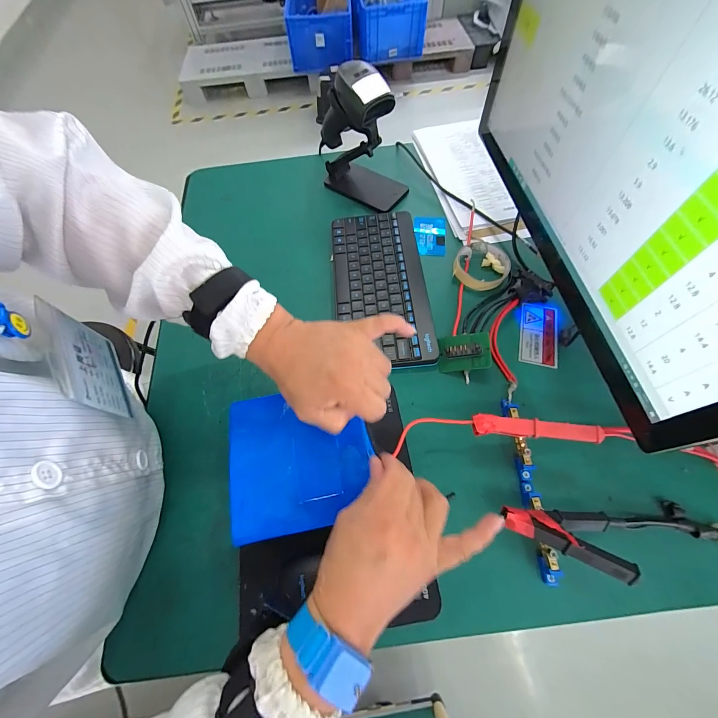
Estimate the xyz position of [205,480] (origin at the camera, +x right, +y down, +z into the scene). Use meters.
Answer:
(-0.191, 0.151, 0.390)

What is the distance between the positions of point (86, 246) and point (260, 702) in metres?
0.331

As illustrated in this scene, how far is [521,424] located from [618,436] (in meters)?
0.140

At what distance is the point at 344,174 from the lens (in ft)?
1.988

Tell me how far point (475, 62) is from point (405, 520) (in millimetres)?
2819

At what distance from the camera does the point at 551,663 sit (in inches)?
35.50

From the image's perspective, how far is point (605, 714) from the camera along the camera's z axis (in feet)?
2.665

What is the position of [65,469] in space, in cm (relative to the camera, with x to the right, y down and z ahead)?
(-21.6, 8.1, 23.1)

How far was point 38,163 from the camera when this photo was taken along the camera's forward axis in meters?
0.199

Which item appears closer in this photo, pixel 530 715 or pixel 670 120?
pixel 670 120

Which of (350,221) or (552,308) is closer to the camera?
(552,308)

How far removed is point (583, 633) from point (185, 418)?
4.094 feet

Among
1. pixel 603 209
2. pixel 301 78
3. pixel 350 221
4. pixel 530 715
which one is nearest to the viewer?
pixel 603 209

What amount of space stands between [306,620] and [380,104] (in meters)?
0.612

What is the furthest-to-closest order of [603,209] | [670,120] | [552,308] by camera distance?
[552,308], [603,209], [670,120]

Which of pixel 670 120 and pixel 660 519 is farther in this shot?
pixel 660 519

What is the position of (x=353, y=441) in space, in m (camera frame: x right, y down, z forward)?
(-0.005, 0.082, 0.312)

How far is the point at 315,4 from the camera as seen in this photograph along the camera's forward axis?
180.3 centimetres

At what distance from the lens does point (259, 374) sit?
44.7 cm

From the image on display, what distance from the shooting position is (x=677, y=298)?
0.797 feet

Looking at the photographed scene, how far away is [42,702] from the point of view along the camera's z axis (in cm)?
25.4

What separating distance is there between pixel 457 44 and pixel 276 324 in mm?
2774

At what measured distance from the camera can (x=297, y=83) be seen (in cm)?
198.9
